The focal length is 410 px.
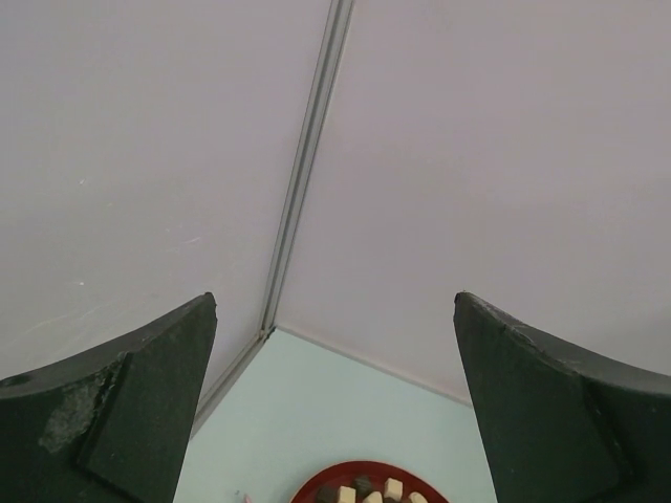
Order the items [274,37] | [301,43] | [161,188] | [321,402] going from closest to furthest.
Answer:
[161,188] < [274,37] < [301,43] < [321,402]

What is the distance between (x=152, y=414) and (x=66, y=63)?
28.8 cm

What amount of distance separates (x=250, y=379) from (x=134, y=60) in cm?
59.8

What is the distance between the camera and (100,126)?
1.069 feet

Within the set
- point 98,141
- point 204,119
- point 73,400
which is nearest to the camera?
point 73,400

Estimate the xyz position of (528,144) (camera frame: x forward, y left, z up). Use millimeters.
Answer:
(691, -322, 188)

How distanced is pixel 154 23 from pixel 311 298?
0.642 m

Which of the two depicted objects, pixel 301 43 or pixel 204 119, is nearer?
pixel 204 119

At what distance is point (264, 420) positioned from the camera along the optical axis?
0.708 metres

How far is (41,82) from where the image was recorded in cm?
27.0

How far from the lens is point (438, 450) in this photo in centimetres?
75.3

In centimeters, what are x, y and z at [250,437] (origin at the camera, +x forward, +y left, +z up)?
(67.1, 14.7, -30.1)

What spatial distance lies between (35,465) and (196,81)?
42.8 cm

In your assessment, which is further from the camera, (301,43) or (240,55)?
(301,43)

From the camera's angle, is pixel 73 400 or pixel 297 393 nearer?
pixel 73 400

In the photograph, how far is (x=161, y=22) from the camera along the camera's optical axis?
0.351 meters

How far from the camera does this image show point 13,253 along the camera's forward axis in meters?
0.290

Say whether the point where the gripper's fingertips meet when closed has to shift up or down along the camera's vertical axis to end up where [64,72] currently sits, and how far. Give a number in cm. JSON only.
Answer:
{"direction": "up", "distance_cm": 14.5}

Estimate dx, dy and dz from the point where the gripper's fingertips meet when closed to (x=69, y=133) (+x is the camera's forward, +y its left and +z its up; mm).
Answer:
(153, 199, 108)

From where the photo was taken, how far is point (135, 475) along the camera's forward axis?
9.2 cm

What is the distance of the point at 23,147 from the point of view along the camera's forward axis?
0.273m

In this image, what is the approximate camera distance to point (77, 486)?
75 mm

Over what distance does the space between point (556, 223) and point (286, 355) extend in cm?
58.4

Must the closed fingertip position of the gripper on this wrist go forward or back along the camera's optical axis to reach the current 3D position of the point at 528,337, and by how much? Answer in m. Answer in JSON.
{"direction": "back", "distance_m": 0.049}

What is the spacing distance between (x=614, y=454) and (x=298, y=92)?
70.3 cm

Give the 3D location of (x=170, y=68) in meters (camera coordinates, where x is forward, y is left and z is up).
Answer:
(0.379, 0.158, 0.174)

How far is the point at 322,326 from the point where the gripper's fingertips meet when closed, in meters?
0.790
